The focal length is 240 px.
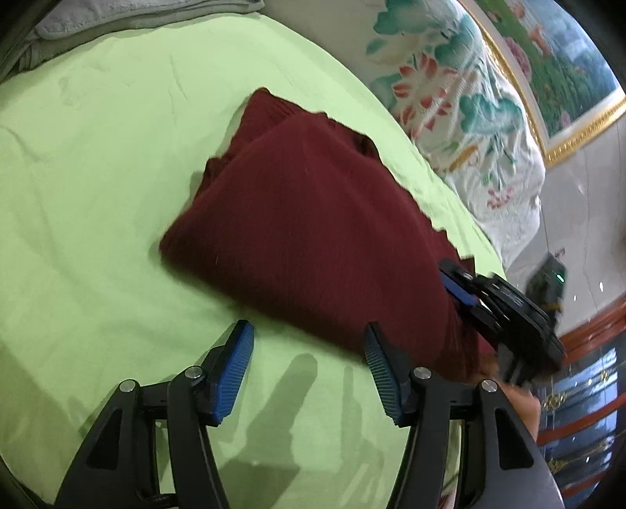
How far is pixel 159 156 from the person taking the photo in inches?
4.27

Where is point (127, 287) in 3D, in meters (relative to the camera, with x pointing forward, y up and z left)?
(0.079, -0.010, 0.075)

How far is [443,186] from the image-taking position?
1.823 feet

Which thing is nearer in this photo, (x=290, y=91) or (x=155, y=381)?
(x=155, y=381)

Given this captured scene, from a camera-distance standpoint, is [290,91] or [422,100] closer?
[290,91]

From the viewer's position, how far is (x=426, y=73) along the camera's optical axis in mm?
371

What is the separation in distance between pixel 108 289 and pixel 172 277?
0.031 meters

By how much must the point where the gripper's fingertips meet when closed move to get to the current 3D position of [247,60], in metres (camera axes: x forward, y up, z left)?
(0.086, 0.289, 0.077)

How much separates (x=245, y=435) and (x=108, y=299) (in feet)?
0.275

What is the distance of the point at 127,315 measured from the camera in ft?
0.245

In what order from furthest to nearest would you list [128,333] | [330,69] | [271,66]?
[330,69]
[271,66]
[128,333]

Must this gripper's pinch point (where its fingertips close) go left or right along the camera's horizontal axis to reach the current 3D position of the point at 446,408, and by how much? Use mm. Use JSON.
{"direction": "right", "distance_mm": 41}

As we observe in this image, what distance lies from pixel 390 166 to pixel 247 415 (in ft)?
1.323

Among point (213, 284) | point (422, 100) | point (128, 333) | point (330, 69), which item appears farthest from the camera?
point (422, 100)

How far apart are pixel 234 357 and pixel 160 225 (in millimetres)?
71

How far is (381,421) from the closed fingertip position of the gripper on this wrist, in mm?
101

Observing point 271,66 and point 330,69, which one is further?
point 330,69

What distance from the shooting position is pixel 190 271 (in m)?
0.102

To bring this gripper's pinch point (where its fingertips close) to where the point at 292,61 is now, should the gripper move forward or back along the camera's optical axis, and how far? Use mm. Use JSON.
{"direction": "forward", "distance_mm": 150}

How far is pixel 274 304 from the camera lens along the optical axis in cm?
11.7

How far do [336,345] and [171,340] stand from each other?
0.096 m

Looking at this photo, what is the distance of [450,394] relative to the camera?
60 mm

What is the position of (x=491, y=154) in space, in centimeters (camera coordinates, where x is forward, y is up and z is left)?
(51.9, 32.6, -55.1)

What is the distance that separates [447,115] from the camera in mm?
449

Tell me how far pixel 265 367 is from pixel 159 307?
0.058m

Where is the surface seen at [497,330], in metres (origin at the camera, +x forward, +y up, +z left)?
(0.179, -0.068, -0.188)

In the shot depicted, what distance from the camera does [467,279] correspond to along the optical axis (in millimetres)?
211
